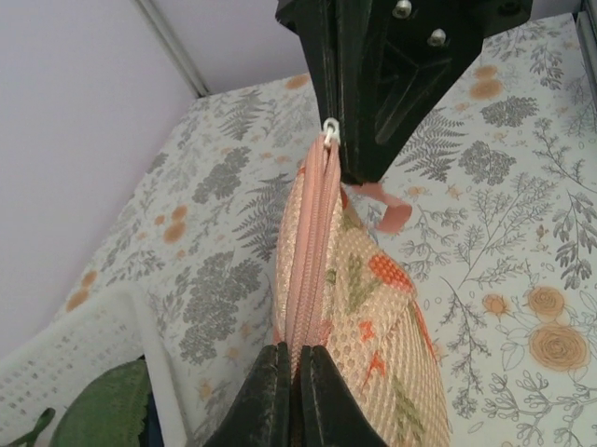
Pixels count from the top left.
Q1. the bag at pixel <375, 345> further than 5 centimeters from cam
Write 1 for yes and 0 for no.
A1. 1

Q2. At what distance from the camera does the point at <543, 97> appear, in centimeters?
A2. It's about 50 centimeters away.

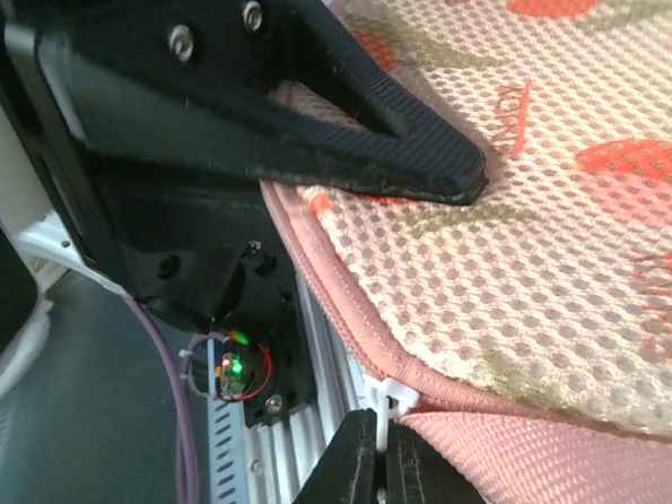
Q3. the point at <401, 296> further than 4.5 centimeters from cam
Write 1 for yes and 0 for no.
A3. 1

Q4. At what distance from the camera does the point at <443, 71> appear, in centimeters?
A4. It's about 11 centimeters away.

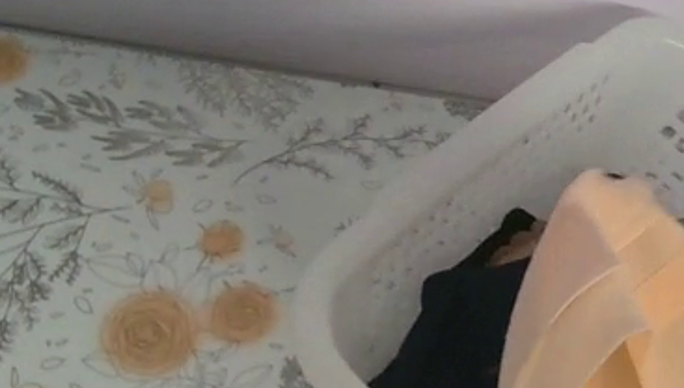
Q5. the dark garment at pixel <448, 355> further than 56 centimeters from cam
Write 1 for yes and 0 for no.
A5. 0

Q6. At what distance from the camera does the point at <483, 97> appear, in centimeters?
A6. It's about 48 centimeters away.

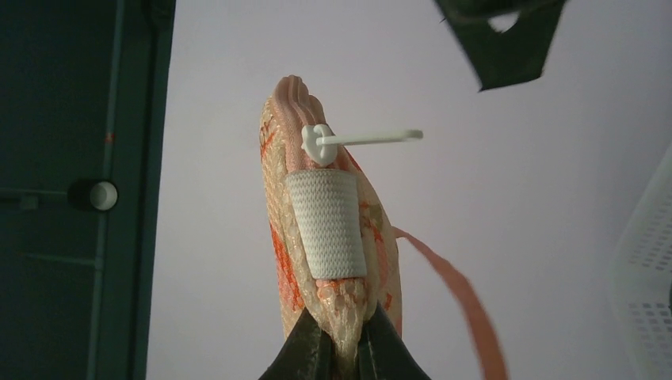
Q7. the peach strap at pixel <456, 293> further than 40 centimeters from cam
Write 1 for yes and 0 for no.
A7. 1

Q8. At what distance from the camera does the point at <571, 190> appear, in centimeters?
A8. It's about 53 centimeters away.

